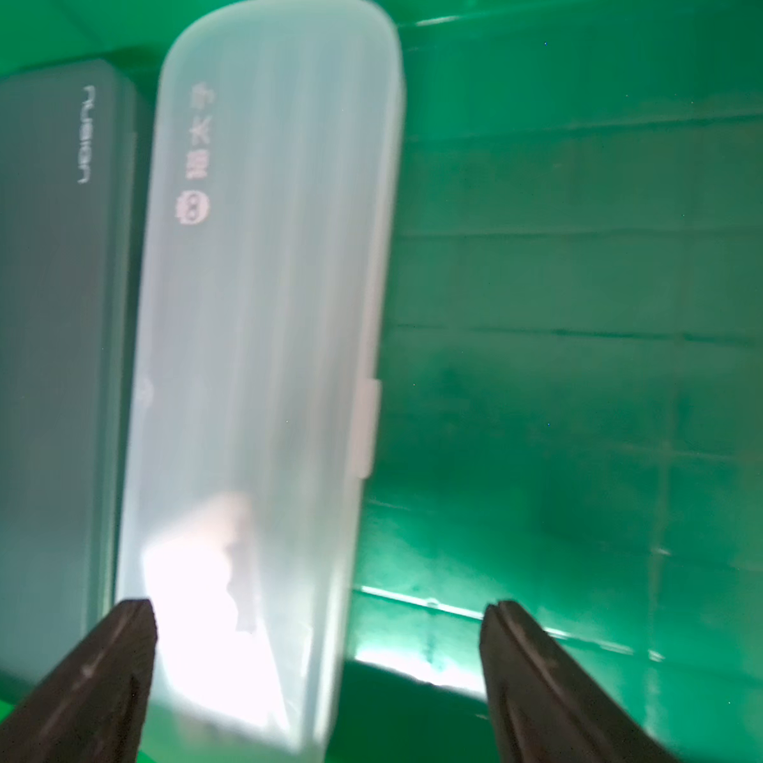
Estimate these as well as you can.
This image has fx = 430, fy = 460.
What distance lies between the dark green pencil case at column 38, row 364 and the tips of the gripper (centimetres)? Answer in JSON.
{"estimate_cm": 13}
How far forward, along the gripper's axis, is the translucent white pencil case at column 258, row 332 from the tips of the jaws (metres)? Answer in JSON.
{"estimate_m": 0.06}
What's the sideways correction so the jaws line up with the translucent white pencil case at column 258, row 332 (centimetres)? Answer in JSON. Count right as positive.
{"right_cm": -2}
